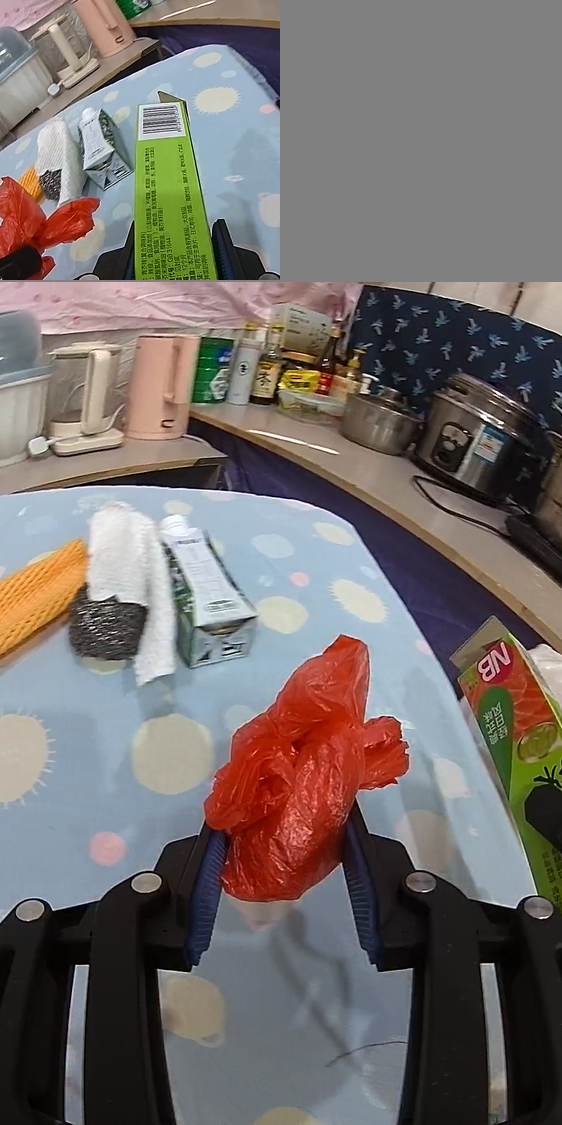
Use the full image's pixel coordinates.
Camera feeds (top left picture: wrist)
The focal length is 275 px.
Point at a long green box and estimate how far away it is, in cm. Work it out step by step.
Position in the image: (173, 218)
Edge pixels: (134, 248), (210, 237)
Size in the image = sqrt((210 - 134)^2 + (248 - 237)^2) = 77 px
Physical size ≈ 2.8 cm
Distance = focal length * physical size / size in the image = 275 * 2.8 / 77 = 10.0 cm
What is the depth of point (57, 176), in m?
0.325
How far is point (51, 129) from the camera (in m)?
0.356
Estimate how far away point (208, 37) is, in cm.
71.9
